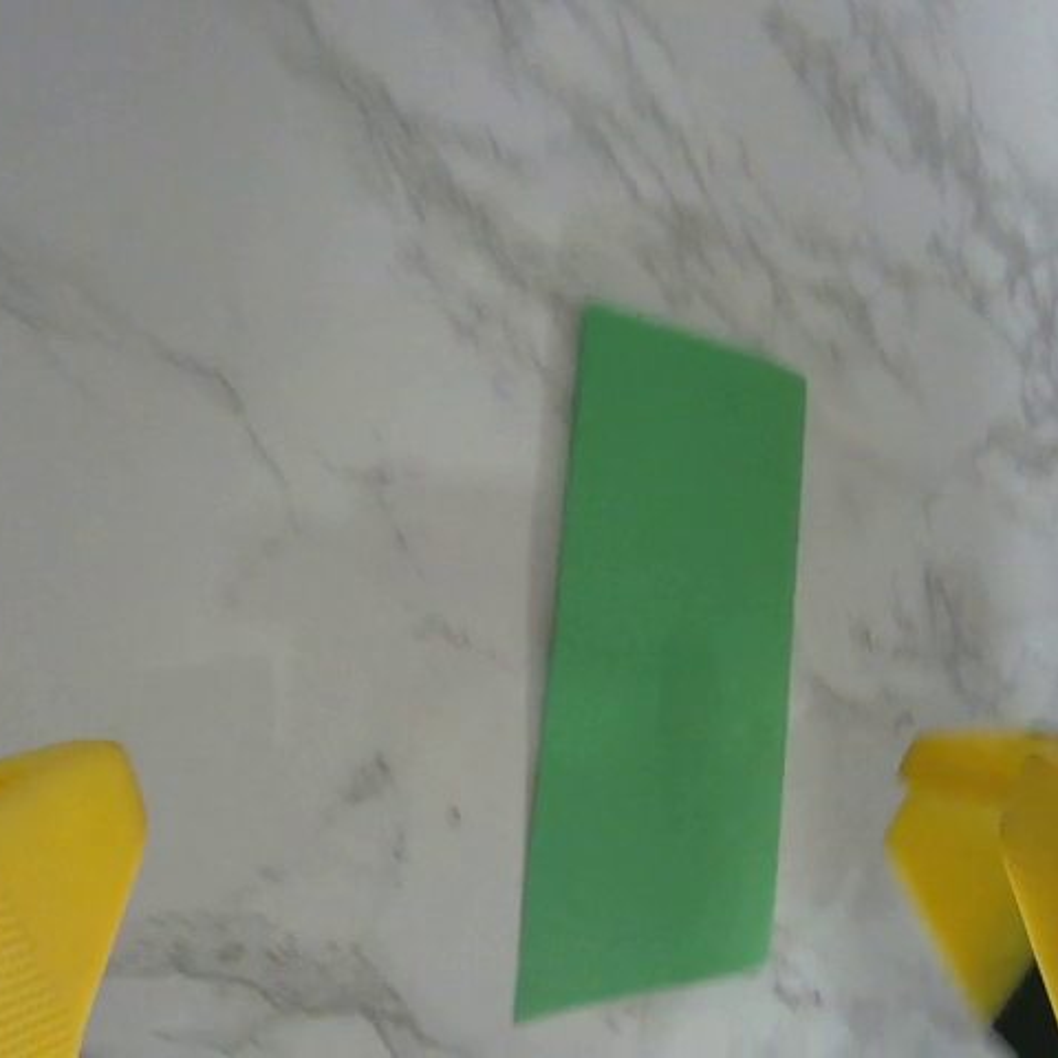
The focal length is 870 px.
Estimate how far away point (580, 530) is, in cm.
24.0
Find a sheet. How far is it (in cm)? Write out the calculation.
Position in the image: (666, 662)
Edge pixels: (641, 992), (699, 338)
Size in pixels = sqrt((699 - 641)**2 + (992 - 338)**2) = 657 px
True size ~ 19.8 cm
Depth = focal length * true size / size in pixels = 870 * 19.8 / 657 = 26.2 cm
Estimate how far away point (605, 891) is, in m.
0.244
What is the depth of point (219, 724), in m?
0.181
